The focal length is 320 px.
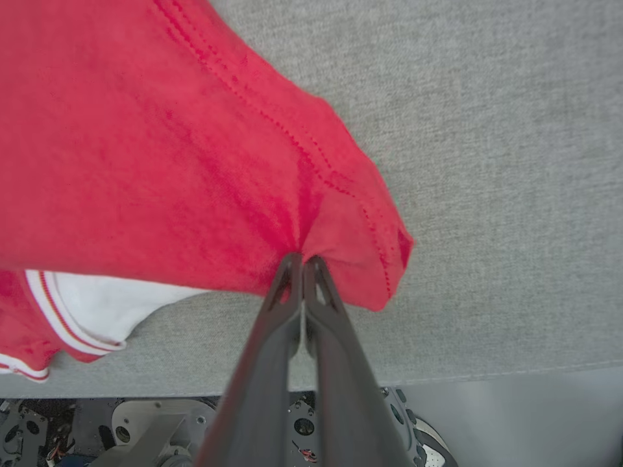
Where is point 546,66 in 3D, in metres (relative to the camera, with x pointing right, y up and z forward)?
(0.078, 0.055, 0.107)

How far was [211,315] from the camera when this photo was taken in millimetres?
140

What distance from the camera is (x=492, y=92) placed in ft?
0.362

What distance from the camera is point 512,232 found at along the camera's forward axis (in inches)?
4.90

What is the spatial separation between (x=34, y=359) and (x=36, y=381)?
0.019 meters

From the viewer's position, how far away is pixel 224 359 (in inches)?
5.83

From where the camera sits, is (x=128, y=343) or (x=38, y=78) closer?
(x=38, y=78)

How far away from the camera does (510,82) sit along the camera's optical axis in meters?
0.109

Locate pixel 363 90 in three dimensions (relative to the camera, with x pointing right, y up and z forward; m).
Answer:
(0.018, 0.050, 0.112)

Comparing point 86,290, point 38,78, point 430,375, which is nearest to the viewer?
point 38,78

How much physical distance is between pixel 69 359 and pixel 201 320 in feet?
0.285

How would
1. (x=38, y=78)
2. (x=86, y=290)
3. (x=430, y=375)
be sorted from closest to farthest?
(x=38, y=78), (x=86, y=290), (x=430, y=375)

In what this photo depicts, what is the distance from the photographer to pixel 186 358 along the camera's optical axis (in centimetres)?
15.1

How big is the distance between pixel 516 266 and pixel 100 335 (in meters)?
0.174

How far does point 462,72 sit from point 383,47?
2.8cm

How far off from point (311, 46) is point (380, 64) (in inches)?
0.96

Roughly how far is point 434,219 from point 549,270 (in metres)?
0.050

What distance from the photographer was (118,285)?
0.120 m

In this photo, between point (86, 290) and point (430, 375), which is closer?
point (86, 290)

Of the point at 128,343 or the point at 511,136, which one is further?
the point at 128,343

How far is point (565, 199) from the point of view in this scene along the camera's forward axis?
120 millimetres

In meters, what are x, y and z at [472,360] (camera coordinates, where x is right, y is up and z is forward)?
(0.069, -0.055, 0.142)

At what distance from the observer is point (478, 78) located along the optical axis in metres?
0.109
